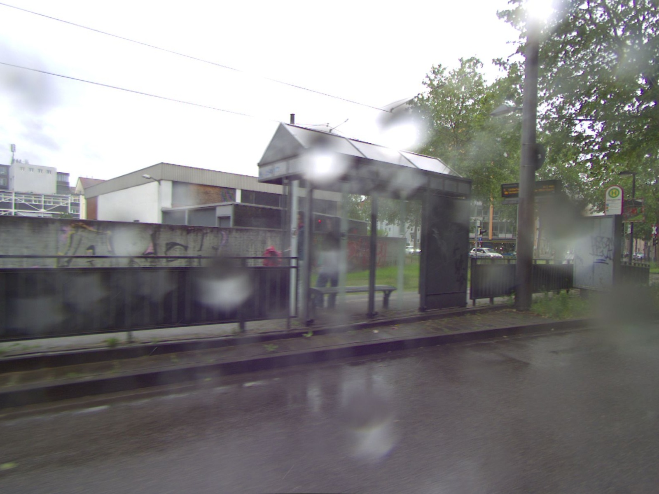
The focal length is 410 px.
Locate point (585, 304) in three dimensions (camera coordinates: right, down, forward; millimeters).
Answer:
(5813, 1259, 9531)

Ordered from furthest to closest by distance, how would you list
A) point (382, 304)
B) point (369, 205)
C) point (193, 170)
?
point (193, 170) > point (382, 304) > point (369, 205)

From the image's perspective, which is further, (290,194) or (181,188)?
(181,188)

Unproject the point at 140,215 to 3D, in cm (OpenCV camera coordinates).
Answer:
(-1022, -167, 2146)

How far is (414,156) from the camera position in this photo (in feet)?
28.3

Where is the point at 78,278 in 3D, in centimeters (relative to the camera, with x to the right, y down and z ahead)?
(-767, 92, 1201)

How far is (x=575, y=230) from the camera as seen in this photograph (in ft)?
37.4

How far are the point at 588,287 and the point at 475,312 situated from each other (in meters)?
4.39

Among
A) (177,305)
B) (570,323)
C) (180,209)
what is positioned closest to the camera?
(177,305)

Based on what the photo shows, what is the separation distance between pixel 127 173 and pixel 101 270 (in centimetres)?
1256

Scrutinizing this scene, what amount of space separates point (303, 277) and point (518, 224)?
5631 millimetres

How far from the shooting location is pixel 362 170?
22.2ft

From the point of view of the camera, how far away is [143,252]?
13.2 meters

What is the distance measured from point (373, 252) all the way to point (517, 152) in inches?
184

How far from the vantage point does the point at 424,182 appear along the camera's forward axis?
306 inches

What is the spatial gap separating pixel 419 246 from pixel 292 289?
299 centimetres

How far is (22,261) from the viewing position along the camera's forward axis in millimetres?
11181

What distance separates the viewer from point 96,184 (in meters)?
27.5

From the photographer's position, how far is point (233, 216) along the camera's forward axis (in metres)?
15.4

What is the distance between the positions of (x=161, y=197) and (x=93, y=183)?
12102 mm

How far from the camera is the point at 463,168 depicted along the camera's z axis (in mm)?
32357

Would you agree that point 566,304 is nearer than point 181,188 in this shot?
Yes
